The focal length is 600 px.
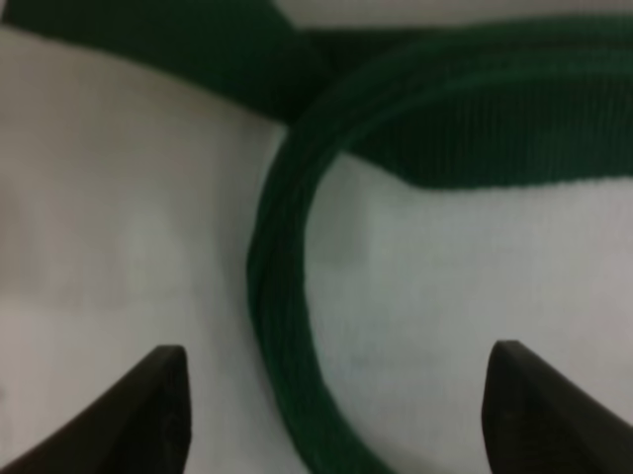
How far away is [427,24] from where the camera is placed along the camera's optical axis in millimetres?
162

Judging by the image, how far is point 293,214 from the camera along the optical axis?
161 mm

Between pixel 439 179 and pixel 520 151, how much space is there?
2.2cm

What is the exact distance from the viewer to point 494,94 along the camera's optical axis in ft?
0.490

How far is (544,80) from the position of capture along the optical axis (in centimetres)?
14.9

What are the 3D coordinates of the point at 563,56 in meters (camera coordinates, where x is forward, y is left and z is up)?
(0.147, -0.059, 0.045)

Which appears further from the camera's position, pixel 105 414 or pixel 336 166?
pixel 336 166

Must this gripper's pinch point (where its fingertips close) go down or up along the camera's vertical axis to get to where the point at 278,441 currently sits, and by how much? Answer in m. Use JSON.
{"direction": "down", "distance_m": 0.031}

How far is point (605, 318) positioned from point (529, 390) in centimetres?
8.0

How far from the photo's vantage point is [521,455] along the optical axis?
0.112 metres

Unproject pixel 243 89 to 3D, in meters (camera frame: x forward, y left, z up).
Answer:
(0.151, 0.020, 0.038)

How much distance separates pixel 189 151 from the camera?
162 millimetres

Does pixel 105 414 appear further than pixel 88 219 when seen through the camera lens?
No

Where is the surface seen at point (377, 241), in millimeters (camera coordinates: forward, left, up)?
(169, -16, 0)

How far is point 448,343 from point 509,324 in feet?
0.061

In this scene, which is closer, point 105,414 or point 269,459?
point 105,414

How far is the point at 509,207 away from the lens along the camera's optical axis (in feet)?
0.551

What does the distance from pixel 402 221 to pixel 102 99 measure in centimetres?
8.6

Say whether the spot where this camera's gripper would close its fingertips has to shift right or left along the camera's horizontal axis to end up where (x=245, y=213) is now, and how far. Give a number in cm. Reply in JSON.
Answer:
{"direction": "left", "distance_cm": 2.5}

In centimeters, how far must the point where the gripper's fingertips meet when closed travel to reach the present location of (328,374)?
5.2

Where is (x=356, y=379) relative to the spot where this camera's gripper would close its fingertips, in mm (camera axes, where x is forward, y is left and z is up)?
(52, -7, -11)

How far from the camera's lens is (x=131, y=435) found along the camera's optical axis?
0.097m

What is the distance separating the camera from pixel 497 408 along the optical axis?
127 mm

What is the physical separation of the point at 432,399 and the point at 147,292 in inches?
3.49

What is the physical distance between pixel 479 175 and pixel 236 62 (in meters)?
0.069
